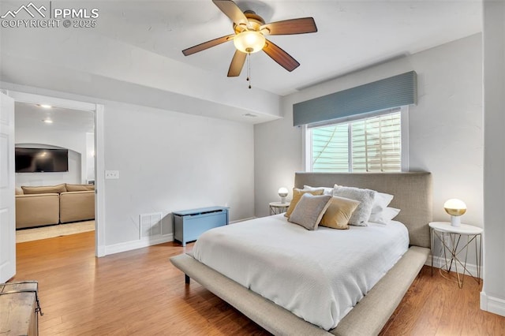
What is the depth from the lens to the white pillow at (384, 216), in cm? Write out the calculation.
Opposite edges: (369, 222), (399, 209)
True size across the view ≈ 39.0 cm
Apparent size = √((399 - 369)² + (222 - 209)²) = 33 px
Focal length ≈ 230 px
Depth = focal length · true size / apparent size = 230 · 39.0 / 33 = 271.8 cm
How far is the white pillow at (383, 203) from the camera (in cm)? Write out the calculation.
Opposite edges: (376, 191), (371, 213)
True size across the view ≈ 28.1 cm
Apparent size = √((376 - 371)² + (213 - 191)²) = 23 px
Depth = focal length · true size / apparent size = 230 · 28.1 / 23 = 281.0 cm
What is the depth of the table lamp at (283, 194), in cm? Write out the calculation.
Opposite edges: (280, 187), (285, 202)
True size across the view ≈ 28.1 cm
Apparent size = √((285 - 280)² + (202 - 187)²) = 16 px
Depth = focal length · true size / apparent size = 230 · 28.1 / 16 = 403.9 cm
